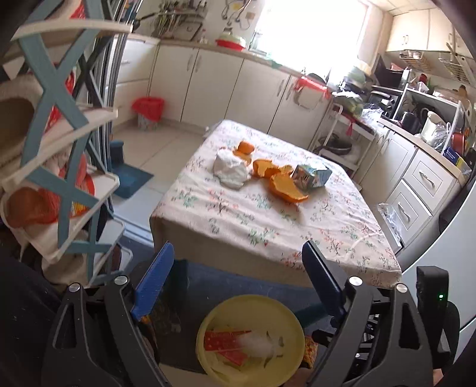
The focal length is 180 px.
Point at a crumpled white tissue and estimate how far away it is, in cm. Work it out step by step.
Position in the image: (232, 171)
Edge pixels: (215, 158), (246, 181)
Apparent span = sqrt((246 - 215)^2 + (181 - 158)^2) = 39 px
Real span ≈ 7.3 cm
Distance from the camera = focal length * real span / apparent span = 180 * 7.3 / 39 = 33.7 cm
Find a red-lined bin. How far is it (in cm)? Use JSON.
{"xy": [147, 112], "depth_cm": 119.5}
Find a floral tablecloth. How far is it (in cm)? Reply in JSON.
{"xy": [268, 220], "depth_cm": 27.6}
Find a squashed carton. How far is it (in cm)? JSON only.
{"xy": [311, 176], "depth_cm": 37.0}
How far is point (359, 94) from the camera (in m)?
1.330
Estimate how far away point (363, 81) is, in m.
1.132
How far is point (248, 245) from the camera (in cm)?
22.5
